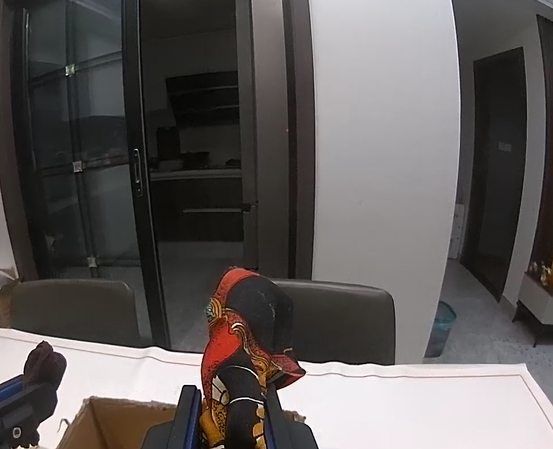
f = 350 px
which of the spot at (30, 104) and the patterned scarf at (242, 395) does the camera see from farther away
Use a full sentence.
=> In terms of distance to the camera, between the spot at (30, 104) and the patterned scarf at (242, 395) the larger belongs to the spot at (30, 104).
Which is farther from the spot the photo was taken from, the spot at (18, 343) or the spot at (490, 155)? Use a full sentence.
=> Of the pair the spot at (18, 343) and the spot at (490, 155), the one farther out is the spot at (490, 155).
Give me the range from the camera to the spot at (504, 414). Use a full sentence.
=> Relative to the camera, the spot at (504, 414) sits at a depth of 0.46 m.
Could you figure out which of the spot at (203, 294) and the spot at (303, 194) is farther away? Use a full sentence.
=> In this photo, of the spot at (203, 294) and the spot at (303, 194), the more distant one is the spot at (203, 294).
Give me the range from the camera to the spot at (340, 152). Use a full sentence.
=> The spot at (340, 152) lies at roughly 1.33 m from the camera.
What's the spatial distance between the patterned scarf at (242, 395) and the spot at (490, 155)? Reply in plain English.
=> Straight-line distance, the patterned scarf at (242, 395) to the spot at (490, 155): 3.63 m.
